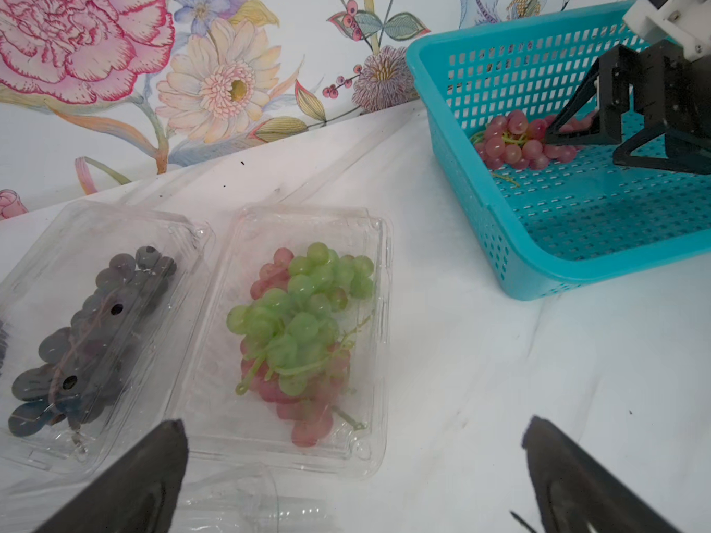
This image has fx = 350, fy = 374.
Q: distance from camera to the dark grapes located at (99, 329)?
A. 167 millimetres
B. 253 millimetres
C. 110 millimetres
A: B. 253 millimetres
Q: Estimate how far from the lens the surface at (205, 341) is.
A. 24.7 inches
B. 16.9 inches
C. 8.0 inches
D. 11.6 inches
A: D. 11.6 inches
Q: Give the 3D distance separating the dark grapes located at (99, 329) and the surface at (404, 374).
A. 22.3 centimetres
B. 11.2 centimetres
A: A. 22.3 centimetres
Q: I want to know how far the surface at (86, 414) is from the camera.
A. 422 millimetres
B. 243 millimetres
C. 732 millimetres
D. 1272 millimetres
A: B. 243 millimetres
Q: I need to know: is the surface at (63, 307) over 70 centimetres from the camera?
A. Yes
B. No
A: B. No
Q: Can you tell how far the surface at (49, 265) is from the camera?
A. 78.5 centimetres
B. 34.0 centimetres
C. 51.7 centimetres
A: B. 34.0 centimetres
